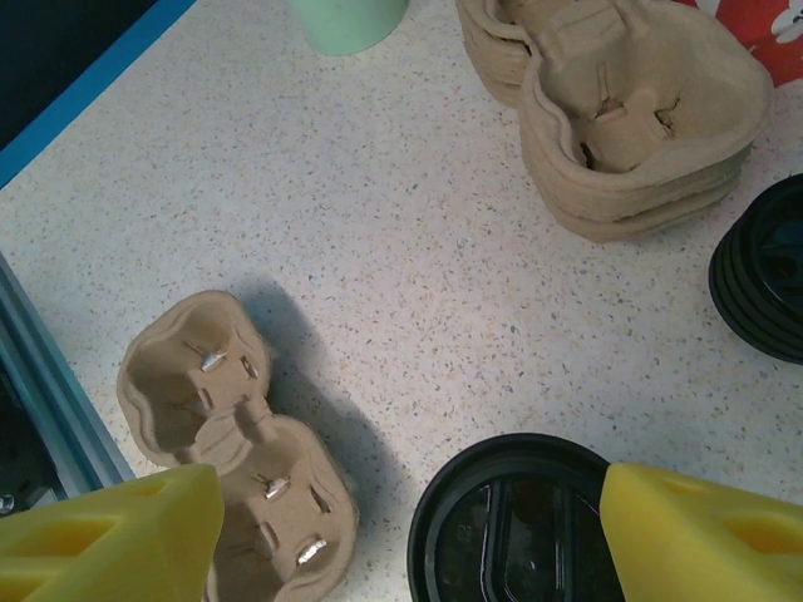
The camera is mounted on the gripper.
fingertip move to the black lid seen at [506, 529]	Right 0.03m, down 0.07m, forward 0.05m
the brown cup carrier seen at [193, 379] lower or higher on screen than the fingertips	Higher
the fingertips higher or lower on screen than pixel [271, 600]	Higher
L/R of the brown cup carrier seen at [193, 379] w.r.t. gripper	Left
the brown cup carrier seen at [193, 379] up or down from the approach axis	Down
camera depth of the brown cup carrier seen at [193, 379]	0.36m
